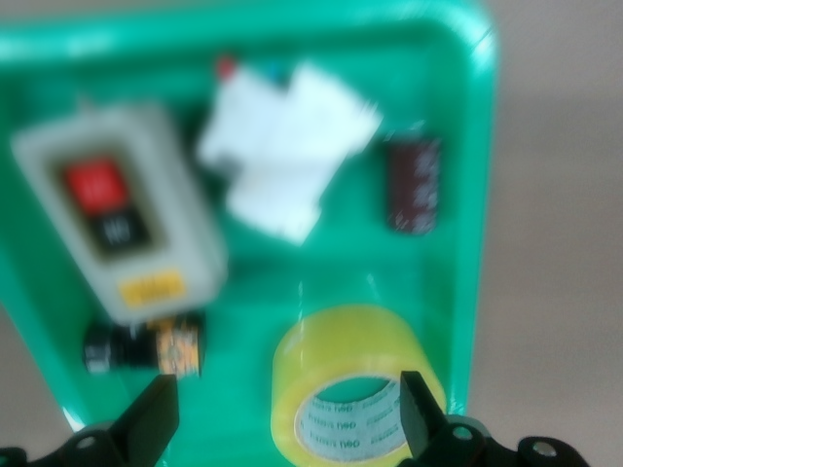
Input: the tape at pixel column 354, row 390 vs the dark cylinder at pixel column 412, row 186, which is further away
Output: The tape
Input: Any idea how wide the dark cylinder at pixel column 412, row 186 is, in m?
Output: 0.027 m
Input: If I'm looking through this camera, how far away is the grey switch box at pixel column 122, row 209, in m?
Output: 0.162 m
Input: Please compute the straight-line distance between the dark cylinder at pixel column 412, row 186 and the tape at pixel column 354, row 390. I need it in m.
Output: 0.175 m
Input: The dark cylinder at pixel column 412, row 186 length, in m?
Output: 0.051 m
